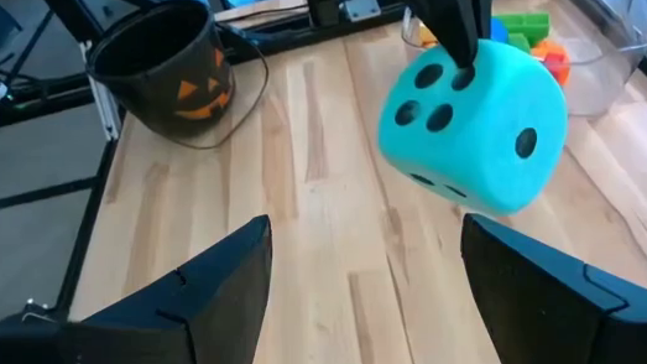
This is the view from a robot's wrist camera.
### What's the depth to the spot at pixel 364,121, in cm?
53.6 cm.

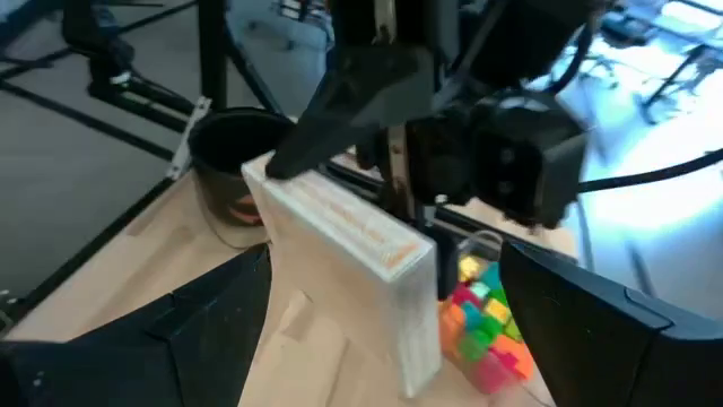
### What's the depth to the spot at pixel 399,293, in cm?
9.8 cm.

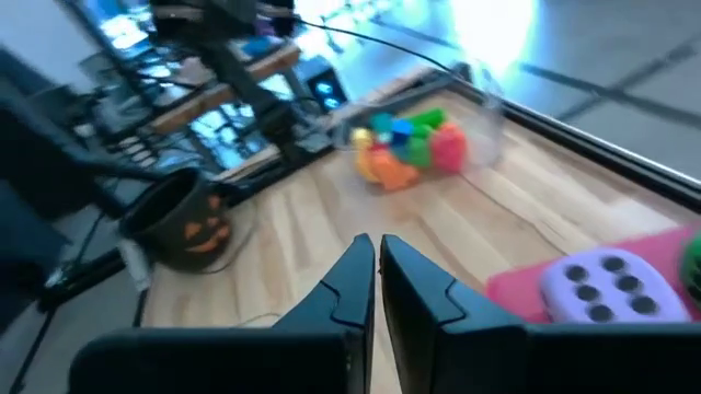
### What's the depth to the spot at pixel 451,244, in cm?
47.0 cm.

